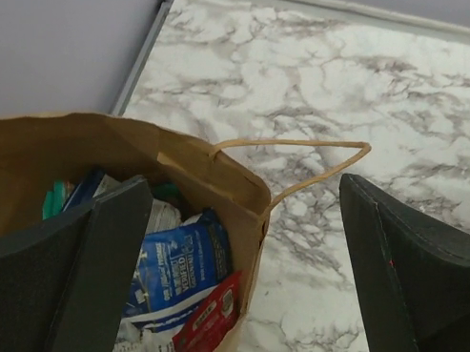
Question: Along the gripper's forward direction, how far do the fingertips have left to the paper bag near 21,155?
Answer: 11.4 cm

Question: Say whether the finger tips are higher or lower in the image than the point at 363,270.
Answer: Higher

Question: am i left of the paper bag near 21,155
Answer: No

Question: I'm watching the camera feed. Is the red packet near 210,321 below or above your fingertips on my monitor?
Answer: Below

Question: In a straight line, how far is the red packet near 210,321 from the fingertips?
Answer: 23.5 cm

